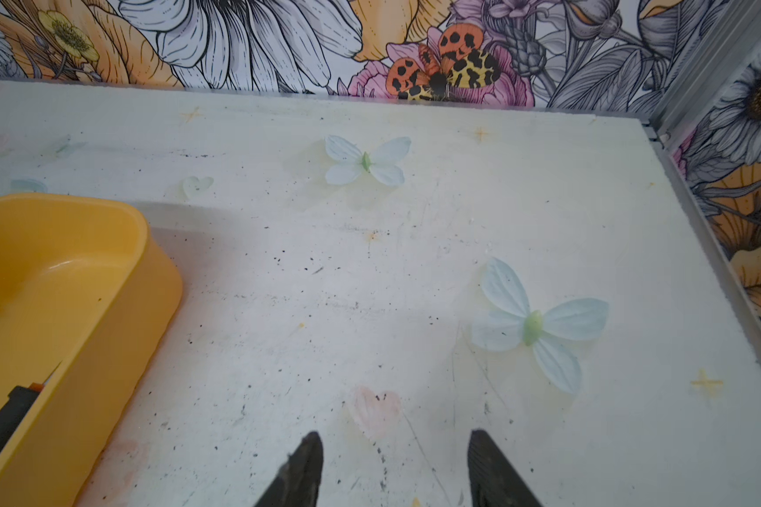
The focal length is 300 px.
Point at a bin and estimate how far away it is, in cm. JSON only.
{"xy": [97, 319], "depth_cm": 17.2}
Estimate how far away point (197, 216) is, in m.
0.308
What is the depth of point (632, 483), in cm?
18.8
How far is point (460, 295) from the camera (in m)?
0.255
